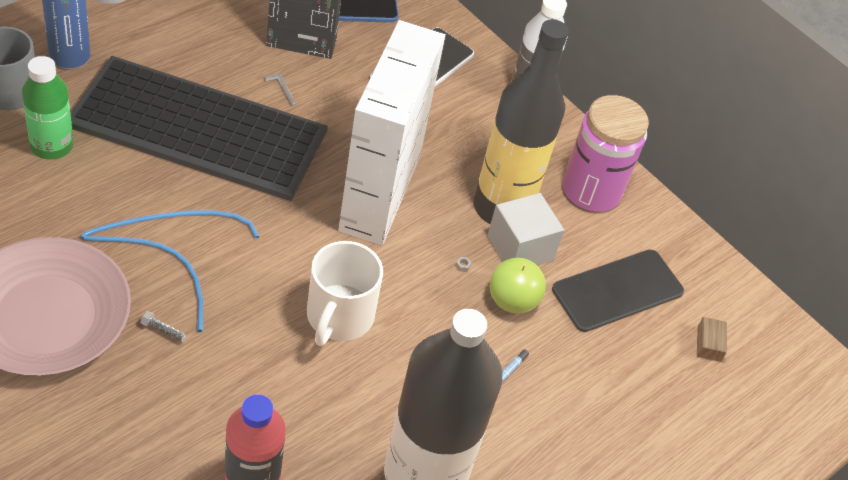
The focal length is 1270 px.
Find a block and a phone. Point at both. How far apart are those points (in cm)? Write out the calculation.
Block: pixel (526, 230), depth ≈ 150.8 cm
Phone: pixel (617, 290), depth ≈ 154.0 cm
Gap in the image plane ≈ 13.4 cm
Depth gap = 154.0 - 150.8 = 3.2 cm
Straight-line distance = √(gap in the image plane² + depth gap²) = √(13.4² + 3.2²) = 13.8 cm
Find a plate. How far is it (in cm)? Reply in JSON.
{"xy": [58, 305], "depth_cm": 142.0}
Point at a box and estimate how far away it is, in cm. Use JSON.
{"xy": [389, 131], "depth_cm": 139.0}
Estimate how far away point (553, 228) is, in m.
1.516
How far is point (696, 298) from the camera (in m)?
1.560
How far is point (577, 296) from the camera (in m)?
1.525
